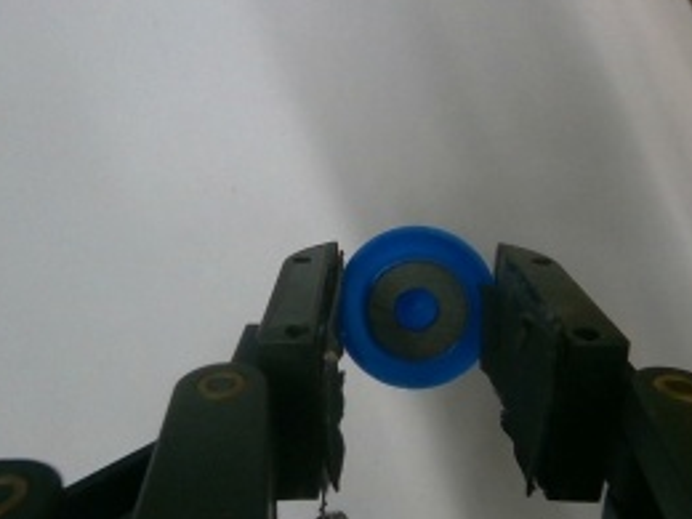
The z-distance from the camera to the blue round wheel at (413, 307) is 0.086 meters.
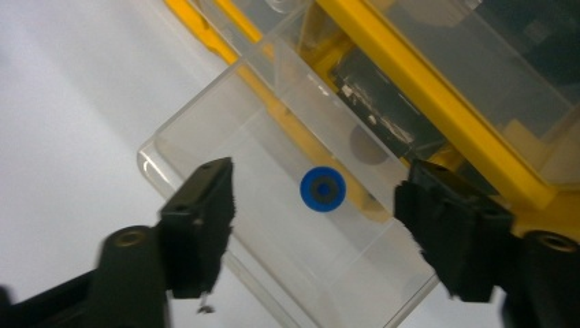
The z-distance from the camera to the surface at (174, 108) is 0.317 meters.
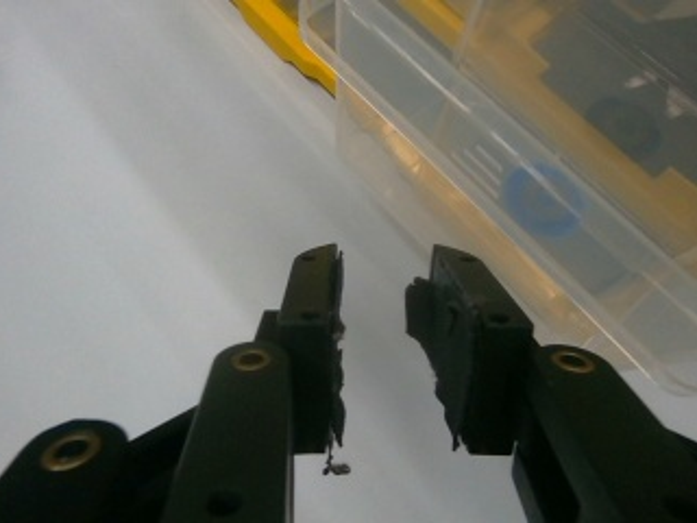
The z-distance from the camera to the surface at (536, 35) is 0.181 meters.
